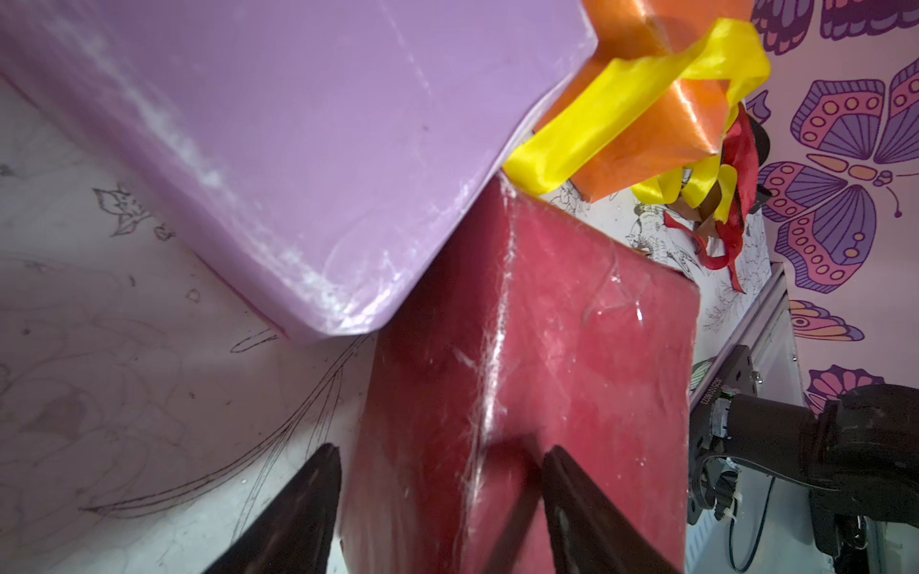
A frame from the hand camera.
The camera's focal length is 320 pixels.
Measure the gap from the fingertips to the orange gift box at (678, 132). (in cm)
About 18.0cm.
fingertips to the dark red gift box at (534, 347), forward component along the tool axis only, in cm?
1.2cm from the fingertips.
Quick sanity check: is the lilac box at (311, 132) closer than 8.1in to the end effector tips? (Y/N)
Y.
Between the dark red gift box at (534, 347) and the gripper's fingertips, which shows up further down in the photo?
In the photo, the gripper's fingertips appear further down.
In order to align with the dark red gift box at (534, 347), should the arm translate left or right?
Right.
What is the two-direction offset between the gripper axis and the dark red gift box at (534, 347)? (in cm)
The gripper should go 2.6cm right and 3.0cm up.
